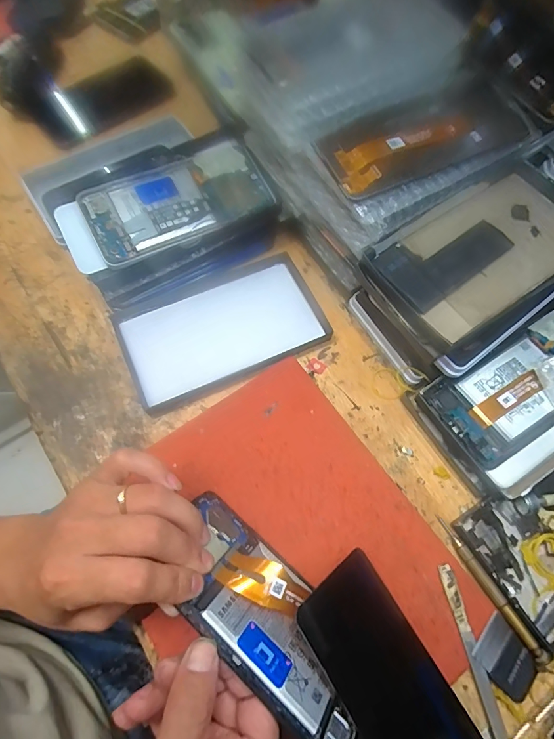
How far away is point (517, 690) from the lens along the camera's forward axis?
0.262 m

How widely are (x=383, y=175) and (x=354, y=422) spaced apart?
0.626ft

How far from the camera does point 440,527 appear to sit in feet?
0.997

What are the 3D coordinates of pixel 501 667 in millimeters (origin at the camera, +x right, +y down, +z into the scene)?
(152, 202, 267)

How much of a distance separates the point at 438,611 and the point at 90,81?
0.631m

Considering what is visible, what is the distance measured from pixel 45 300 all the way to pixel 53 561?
23.8 cm

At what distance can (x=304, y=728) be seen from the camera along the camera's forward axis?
210mm

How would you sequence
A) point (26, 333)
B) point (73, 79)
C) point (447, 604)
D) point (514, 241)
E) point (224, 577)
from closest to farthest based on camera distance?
point (224, 577) → point (447, 604) → point (514, 241) → point (26, 333) → point (73, 79)

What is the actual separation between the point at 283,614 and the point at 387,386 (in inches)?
7.60

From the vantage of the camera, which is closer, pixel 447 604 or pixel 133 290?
pixel 447 604

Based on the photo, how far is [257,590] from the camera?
0.248 meters

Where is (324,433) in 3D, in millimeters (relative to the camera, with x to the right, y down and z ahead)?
(39, 53, 325)

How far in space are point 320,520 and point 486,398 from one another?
0.160 meters

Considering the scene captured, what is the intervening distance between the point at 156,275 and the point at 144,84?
12.40 inches

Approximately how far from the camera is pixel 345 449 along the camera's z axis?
0.321 metres

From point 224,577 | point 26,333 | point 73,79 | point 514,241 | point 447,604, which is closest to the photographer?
point 224,577

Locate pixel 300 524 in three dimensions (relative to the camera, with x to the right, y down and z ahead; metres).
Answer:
(0.017, 0.116, 0.295)

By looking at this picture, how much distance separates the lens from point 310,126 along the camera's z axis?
28.9 cm

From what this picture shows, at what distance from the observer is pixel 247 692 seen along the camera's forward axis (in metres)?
0.223

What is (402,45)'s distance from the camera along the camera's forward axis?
301mm

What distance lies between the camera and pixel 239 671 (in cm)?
21.8

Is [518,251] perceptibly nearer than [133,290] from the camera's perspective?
Yes

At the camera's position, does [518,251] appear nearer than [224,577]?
No
